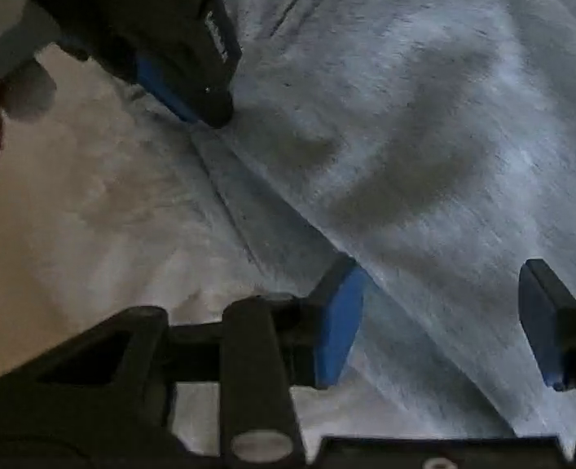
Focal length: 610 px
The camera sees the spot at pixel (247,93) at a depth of 282 mm.
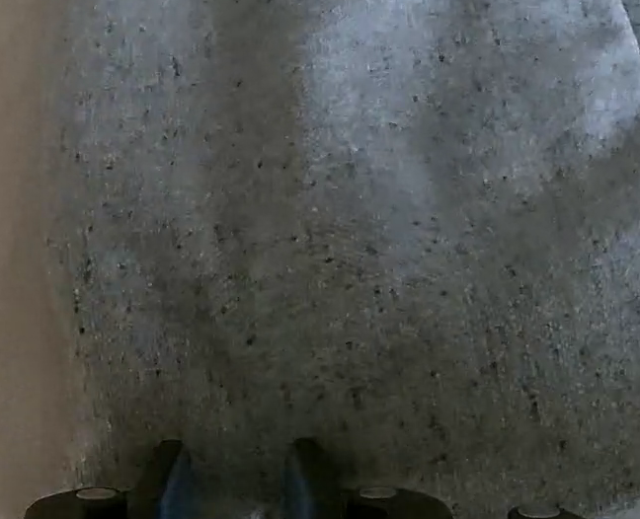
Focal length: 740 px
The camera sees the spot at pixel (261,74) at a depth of 180 mm.
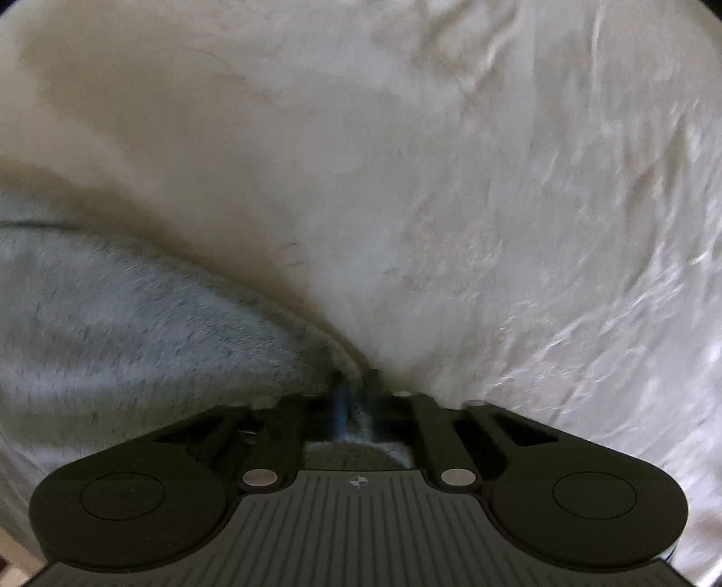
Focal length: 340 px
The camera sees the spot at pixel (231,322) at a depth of 133 mm.
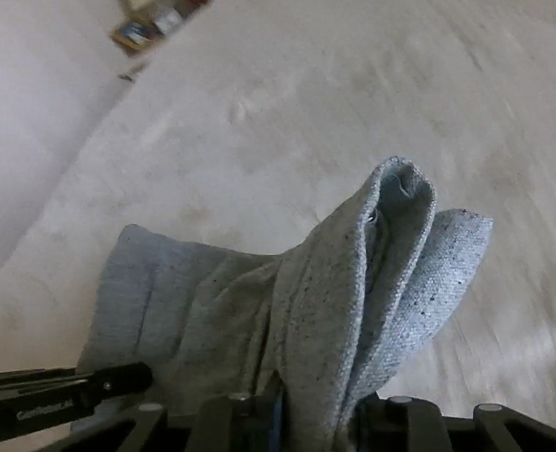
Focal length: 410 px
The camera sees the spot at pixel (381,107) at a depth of 420 mm.
